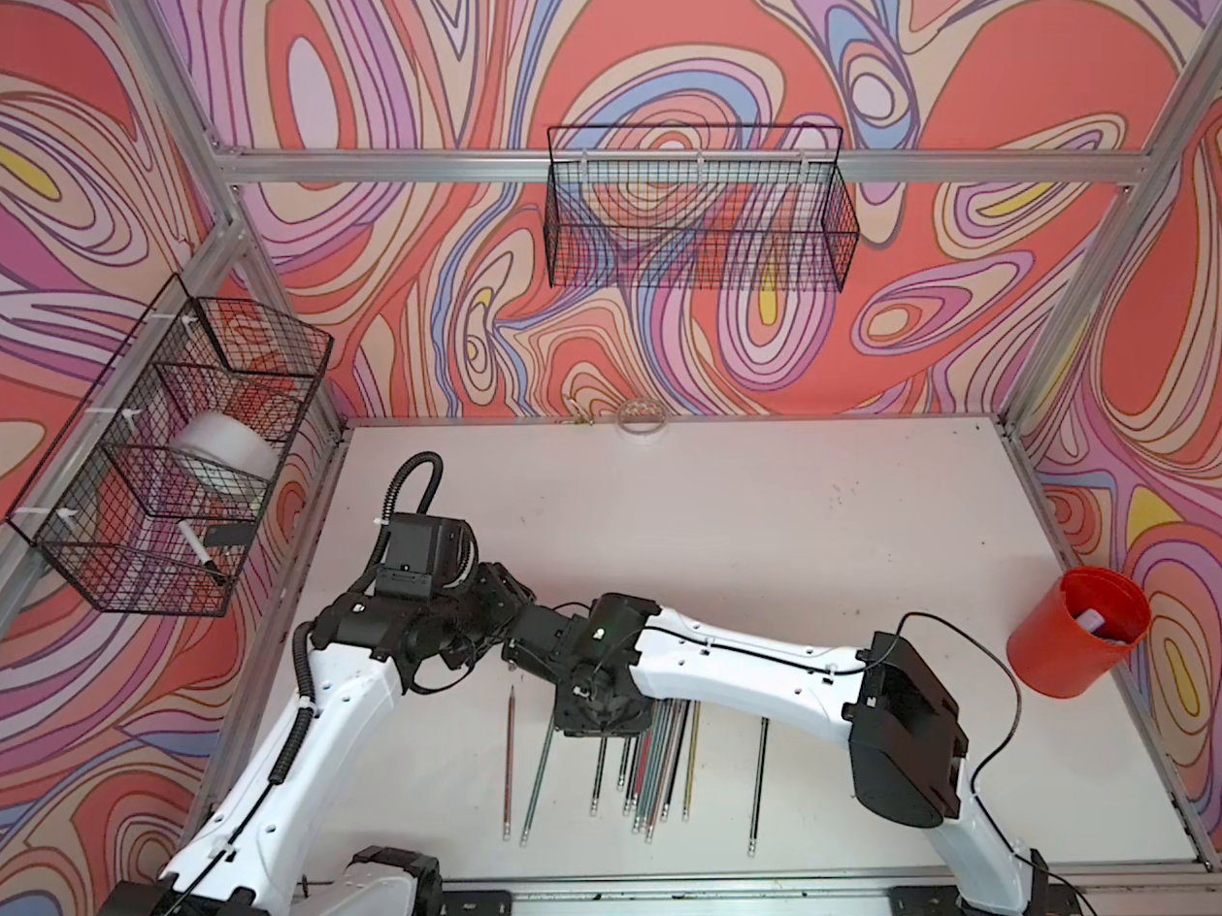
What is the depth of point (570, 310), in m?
1.10
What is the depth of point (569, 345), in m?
1.15
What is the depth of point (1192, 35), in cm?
80.6
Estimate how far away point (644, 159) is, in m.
0.89
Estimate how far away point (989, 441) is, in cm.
121.4
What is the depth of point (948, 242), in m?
1.03
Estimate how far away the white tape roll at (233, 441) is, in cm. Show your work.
Physical size ≈ 10.8 cm
Opposite edges: (187, 421), (279, 461)
Apparent size = sqrt((279 - 187)^2 + (461 - 421)^2) = 100 px
Focal length ≈ 710 px
Depth = focal length * physical size / apparent size = 710 * 10.8 / 100 = 76.7 cm
